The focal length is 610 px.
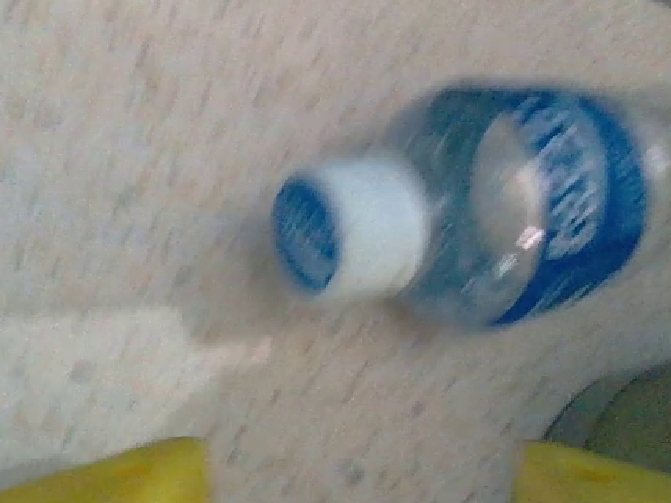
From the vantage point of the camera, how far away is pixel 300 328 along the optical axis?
0.16 meters

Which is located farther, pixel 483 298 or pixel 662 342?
pixel 662 342

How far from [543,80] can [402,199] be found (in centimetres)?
16.9

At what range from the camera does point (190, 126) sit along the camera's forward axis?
0.513 feet

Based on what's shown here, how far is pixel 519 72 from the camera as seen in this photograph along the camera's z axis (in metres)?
0.25

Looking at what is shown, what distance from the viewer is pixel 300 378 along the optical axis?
153 millimetres

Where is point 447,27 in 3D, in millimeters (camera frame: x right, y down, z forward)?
(43, -85, 230)

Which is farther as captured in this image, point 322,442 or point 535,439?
point 535,439

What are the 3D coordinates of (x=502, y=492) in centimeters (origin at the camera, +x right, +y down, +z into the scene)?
(5.0, 7.2, 18.0)

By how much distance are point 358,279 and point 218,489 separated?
57mm

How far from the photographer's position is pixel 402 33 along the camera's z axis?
214 millimetres

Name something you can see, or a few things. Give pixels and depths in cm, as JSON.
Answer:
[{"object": "table", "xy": [38, 107], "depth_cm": 13.6}, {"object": "shiny blue label", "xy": [579, 185], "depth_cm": 13.4}]

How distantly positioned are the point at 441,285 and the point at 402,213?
2.4cm

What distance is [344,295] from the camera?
125 mm

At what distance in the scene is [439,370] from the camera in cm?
17.9

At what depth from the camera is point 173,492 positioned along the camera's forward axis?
78 millimetres

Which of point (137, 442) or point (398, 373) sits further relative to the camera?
point (398, 373)
